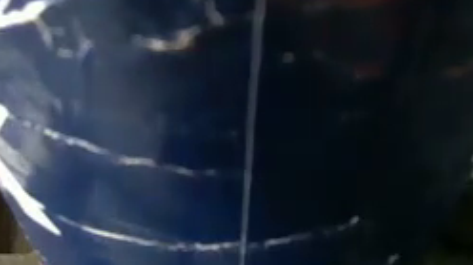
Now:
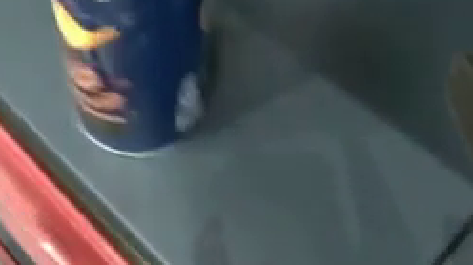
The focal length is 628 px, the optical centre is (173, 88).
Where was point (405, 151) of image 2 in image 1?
out of view
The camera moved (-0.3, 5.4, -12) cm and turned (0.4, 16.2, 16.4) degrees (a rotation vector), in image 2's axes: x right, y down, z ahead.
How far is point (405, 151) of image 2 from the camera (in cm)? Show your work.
Match in image 1: out of view, so can't triangulate
Depth ~ 29.2 cm
